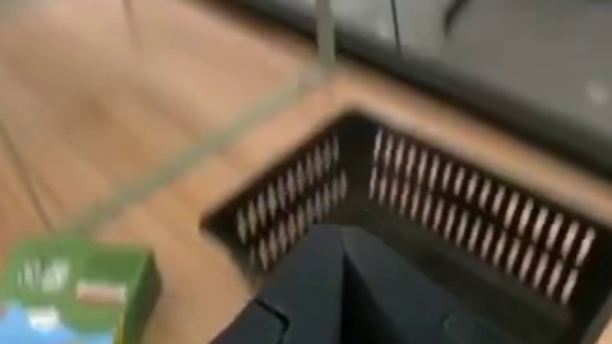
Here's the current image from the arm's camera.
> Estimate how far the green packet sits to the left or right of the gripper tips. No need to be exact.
11 centimetres left
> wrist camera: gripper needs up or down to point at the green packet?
down
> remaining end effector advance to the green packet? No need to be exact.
13 centimetres
